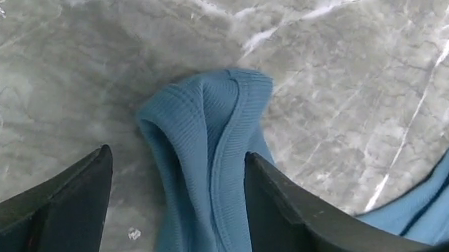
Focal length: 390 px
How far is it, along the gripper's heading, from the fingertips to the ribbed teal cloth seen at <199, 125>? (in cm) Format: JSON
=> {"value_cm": 3.0}
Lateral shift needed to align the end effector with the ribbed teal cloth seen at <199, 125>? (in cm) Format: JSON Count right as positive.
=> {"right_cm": 0.9}
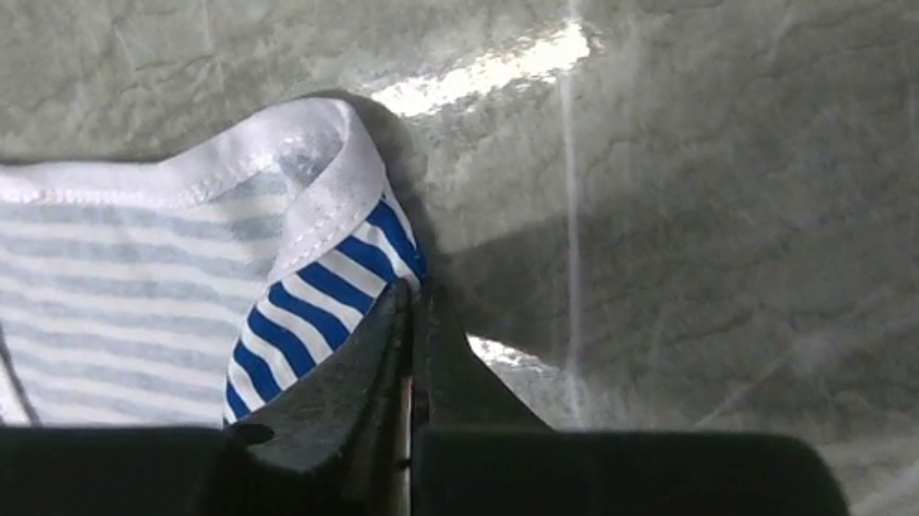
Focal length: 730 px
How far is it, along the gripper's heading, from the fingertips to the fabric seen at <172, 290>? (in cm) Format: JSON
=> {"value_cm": 1.8}
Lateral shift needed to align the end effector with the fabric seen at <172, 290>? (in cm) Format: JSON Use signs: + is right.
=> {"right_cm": -6.2}
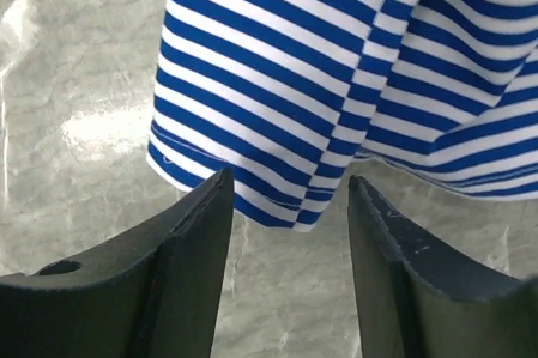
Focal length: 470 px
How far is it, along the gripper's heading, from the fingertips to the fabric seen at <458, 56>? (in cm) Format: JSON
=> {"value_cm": 3.8}
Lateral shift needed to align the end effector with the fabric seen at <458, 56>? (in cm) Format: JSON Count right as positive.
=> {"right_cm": 5.5}
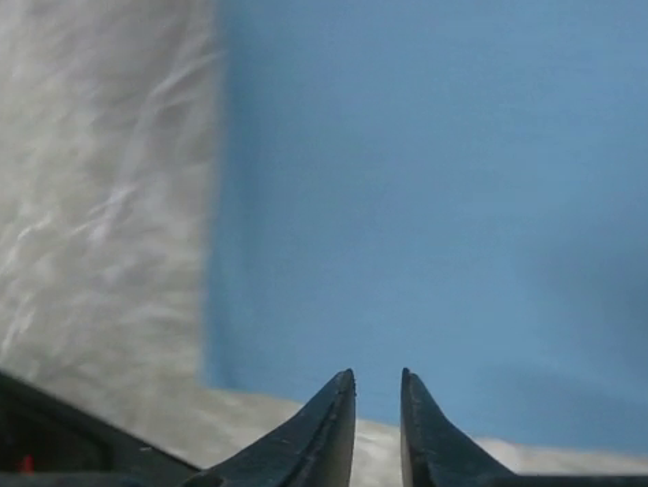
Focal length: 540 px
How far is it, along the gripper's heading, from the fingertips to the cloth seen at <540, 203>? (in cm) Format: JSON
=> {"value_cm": 11.4}
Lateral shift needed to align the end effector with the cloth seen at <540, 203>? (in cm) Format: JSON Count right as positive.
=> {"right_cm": 7.0}
